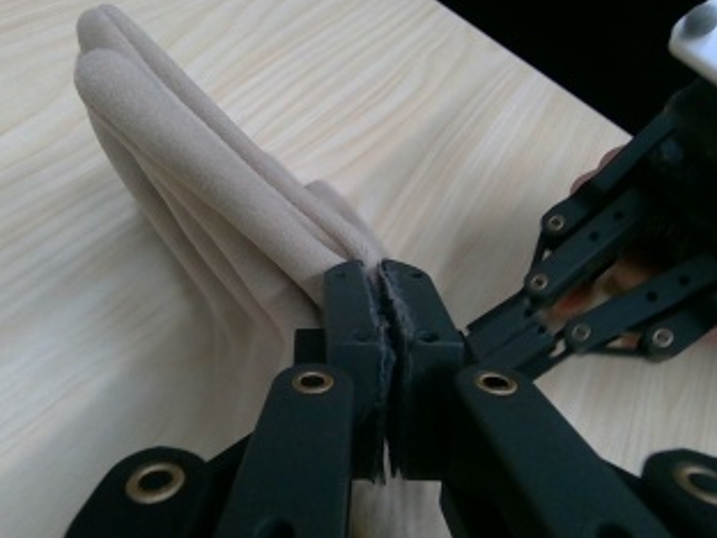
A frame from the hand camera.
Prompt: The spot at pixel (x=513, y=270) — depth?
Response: Around 24.9 centimeters.

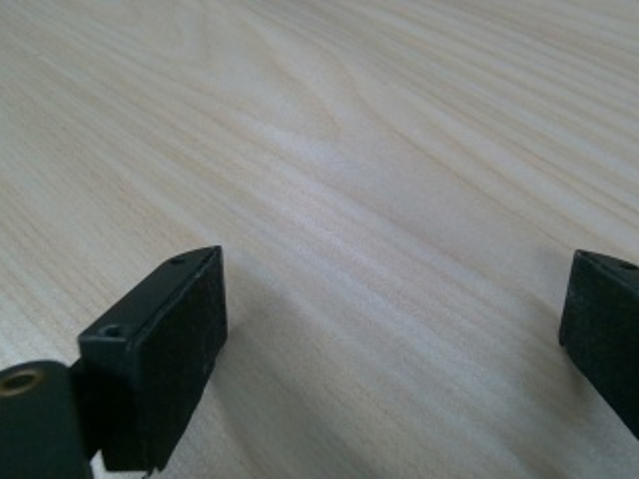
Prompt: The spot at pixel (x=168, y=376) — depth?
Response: Around 6.8 centimeters.

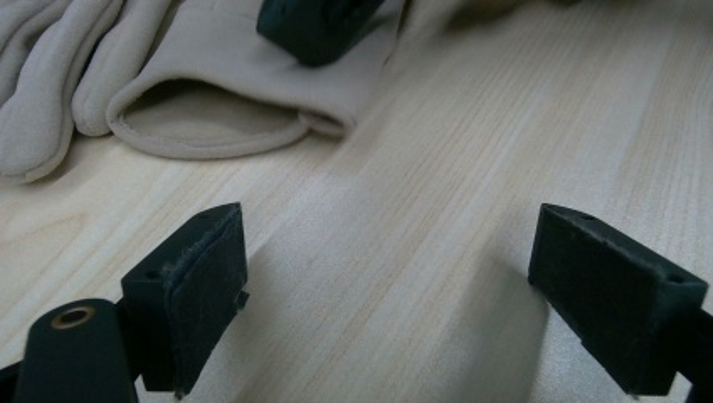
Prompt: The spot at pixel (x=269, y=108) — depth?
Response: Around 13.2 centimeters.

